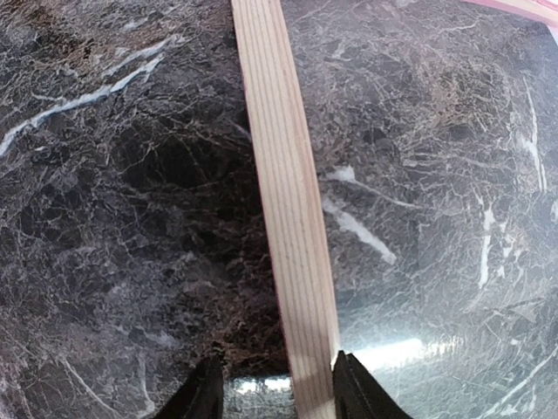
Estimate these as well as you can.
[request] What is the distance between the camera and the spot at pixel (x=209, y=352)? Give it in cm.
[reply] Roughly 11.1 centimetres
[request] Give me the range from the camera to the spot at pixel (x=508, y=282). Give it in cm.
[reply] Roughly 12.0 centimetres
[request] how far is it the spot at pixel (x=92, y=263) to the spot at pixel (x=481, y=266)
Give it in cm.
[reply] Roughly 17.7 centimetres
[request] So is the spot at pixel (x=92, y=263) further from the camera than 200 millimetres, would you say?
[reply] No
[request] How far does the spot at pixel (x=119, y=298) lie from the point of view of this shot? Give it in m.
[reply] Roughly 0.110 metres
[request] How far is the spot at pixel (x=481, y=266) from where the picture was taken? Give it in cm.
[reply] Roughly 11.9 centimetres
